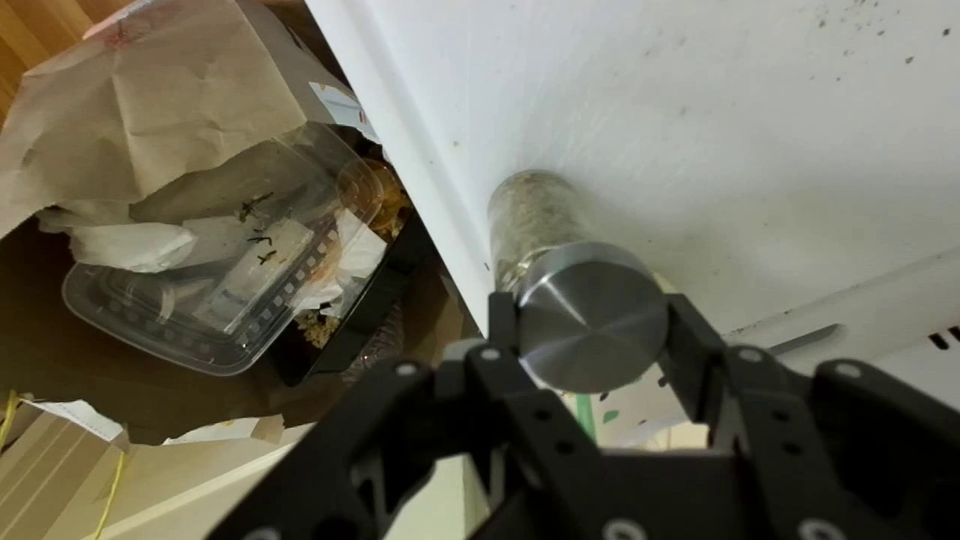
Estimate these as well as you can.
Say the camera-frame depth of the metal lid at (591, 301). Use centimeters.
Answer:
15 centimeters
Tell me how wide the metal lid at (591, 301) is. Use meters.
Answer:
0.04 meters
